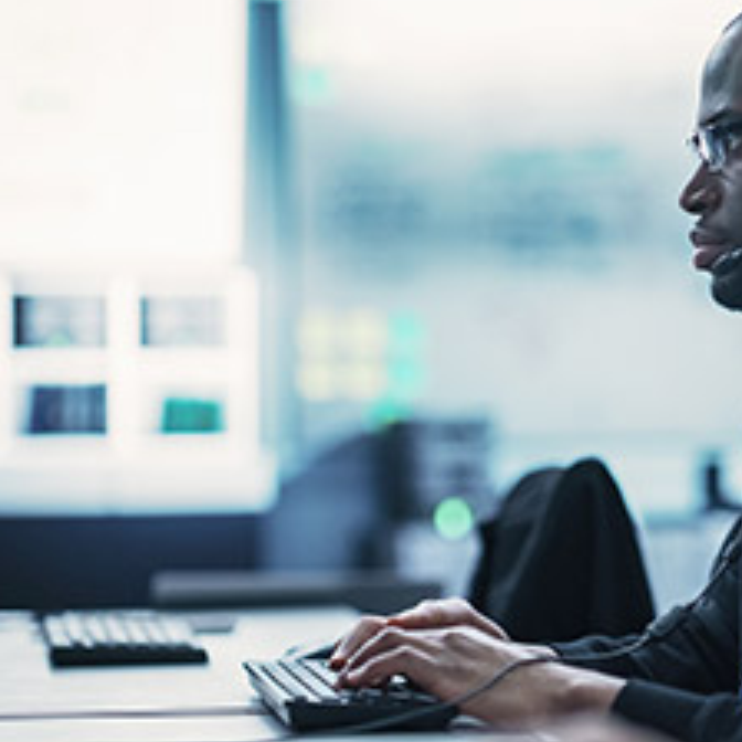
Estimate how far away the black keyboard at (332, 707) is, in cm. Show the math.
Opposite edges: (265, 710), (455, 712)
Real size ≈ 14.6 cm
Apparent size = √((455 − 265)² + (712 − 710)²) = 190 px
Focal length ≈ 1760 px
Distance from the camera = focal length × real size ÷ apparent size = 1760 × 14.6 ÷ 190 = 135.2 cm
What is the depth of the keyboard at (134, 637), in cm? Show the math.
Opposite edges: (42, 641), (200, 638)
Real size ≈ 16.9 cm
Apparent size = √((200 − 42)² + (641 − 638)²) = 158 px
Distance from the camera = focal length × real size ÷ apparent size = 1760 × 16.9 ÷ 158 = 188.3 cm
